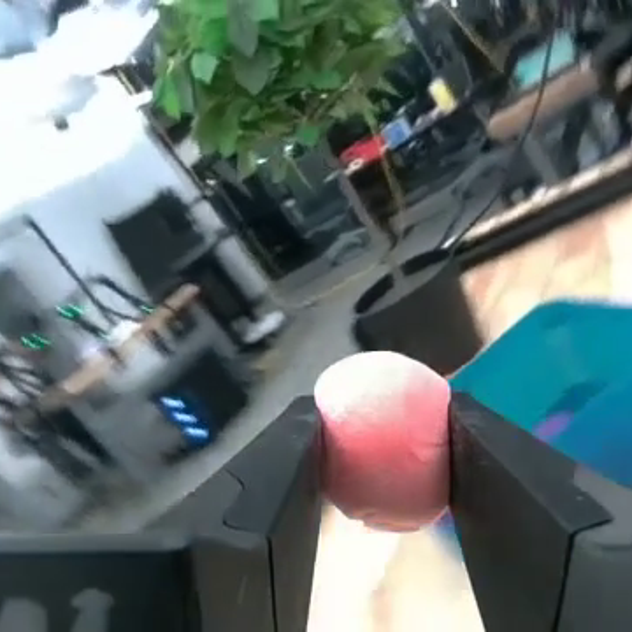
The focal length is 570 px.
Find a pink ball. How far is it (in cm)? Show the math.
Pixel: (381, 395)
Edges: (382, 351), (382, 527)
Apparent size = 527 - 351 = 176 px
Real size ≈ 3.1 cm
Depth = focal length × real size / apparent size = 570 × 3.1 / 176 = 10.0 cm
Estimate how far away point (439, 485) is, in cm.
9.7
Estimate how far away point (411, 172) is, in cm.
472.7
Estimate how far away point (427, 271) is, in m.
0.62
